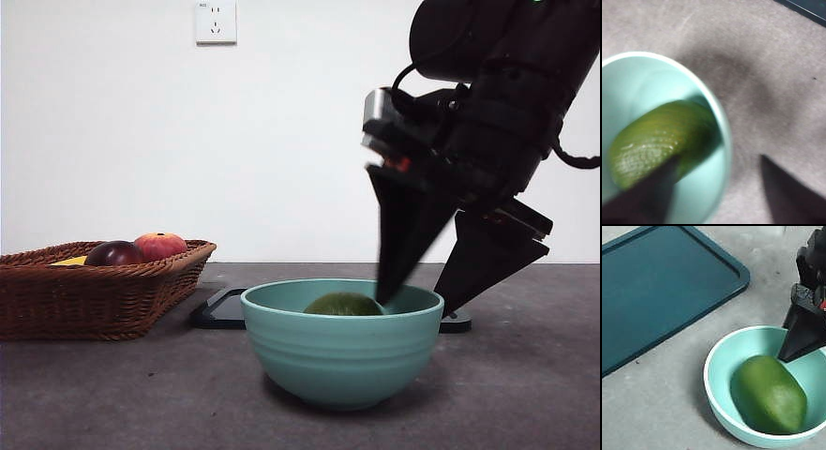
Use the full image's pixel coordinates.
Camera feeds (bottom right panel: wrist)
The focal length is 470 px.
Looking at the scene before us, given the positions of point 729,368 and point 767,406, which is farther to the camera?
point 729,368

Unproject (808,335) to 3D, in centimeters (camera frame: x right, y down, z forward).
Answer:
(8.6, -0.2, 43.1)

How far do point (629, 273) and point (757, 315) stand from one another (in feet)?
0.517

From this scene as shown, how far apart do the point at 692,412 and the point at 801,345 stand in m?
0.119

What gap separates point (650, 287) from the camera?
53.8 cm

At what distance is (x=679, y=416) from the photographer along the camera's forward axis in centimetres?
44.1

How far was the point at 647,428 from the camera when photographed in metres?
0.429

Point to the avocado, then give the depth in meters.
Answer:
[770, 395], 0.415 meters

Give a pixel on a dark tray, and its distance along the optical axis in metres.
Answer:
(619, 294), 0.526 metres

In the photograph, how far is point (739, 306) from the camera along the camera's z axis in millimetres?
537

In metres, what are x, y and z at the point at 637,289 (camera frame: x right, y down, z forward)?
(-0.087, -0.055, 0.535)

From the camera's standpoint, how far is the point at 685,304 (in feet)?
1.726

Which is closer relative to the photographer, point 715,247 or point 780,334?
point 780,334

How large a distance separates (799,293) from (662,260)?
0.205 metres

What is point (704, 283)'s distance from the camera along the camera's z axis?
0.549 m

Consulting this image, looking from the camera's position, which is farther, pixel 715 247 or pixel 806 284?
pixel 715 247

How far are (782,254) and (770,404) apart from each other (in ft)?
0.823

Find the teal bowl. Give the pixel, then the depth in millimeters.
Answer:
[714, 384], 433 millimeters

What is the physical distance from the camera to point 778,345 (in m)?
0.456

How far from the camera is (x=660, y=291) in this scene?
0.535 m
